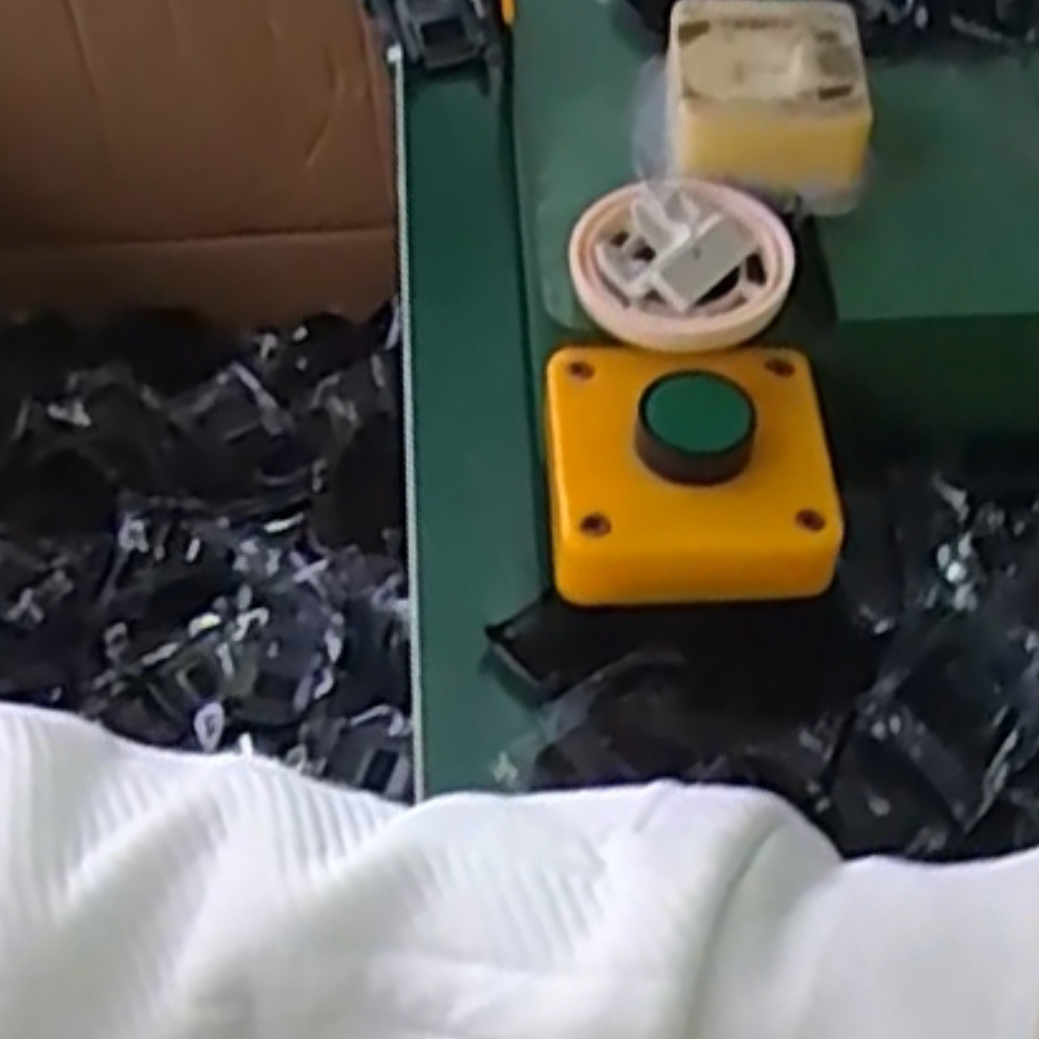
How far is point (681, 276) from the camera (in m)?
0.400
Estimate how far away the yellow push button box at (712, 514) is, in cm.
39.4
